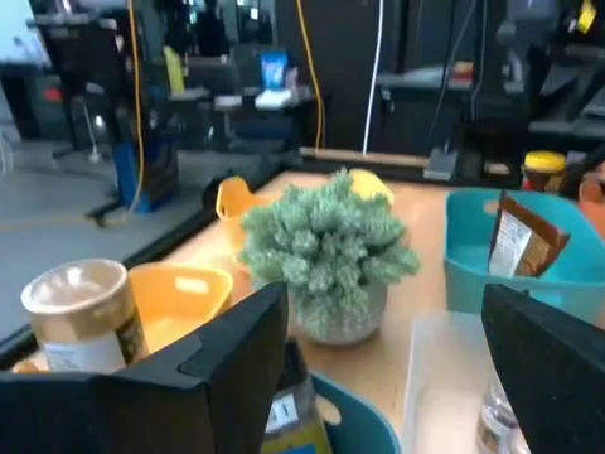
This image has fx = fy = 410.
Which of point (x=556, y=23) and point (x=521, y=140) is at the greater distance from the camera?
point (x=521, y=140)
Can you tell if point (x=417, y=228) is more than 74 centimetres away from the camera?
no
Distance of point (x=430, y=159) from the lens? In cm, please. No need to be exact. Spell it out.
eighty-two centimetres
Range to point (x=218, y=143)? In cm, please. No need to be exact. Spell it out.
three hundred eighty-four centimetres
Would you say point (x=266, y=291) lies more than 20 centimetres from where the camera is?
no
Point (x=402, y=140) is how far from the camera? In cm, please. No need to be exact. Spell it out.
one hundred twenty-five centimetres
